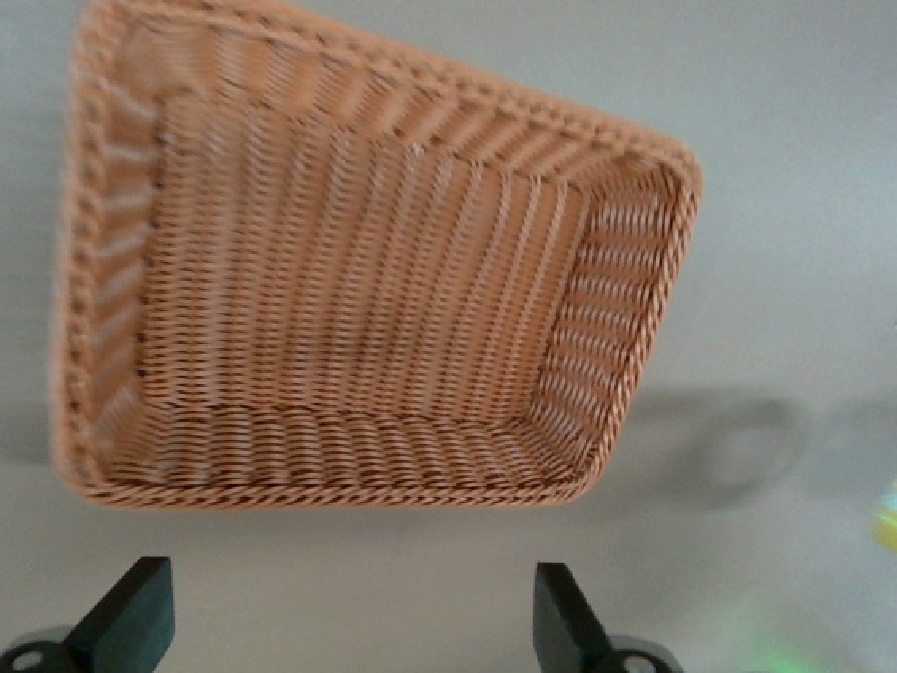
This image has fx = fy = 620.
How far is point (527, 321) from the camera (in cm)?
42.7
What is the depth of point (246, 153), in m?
0.322
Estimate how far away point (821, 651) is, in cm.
84.0
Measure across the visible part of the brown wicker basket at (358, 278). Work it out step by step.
Real span ≈ 24.5 cm
Edge pixels: (361, 505), (391, 44)
Apparent span = √((391 - 361)² + (505 - 44)²) = 462 px
